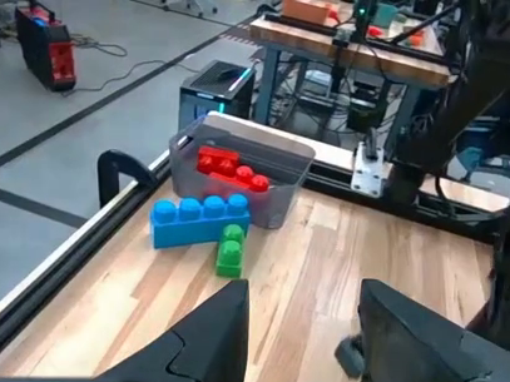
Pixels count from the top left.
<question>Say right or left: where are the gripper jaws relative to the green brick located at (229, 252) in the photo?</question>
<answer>right</answer>
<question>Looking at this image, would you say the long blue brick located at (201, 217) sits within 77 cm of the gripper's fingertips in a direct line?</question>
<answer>Yes</answer>
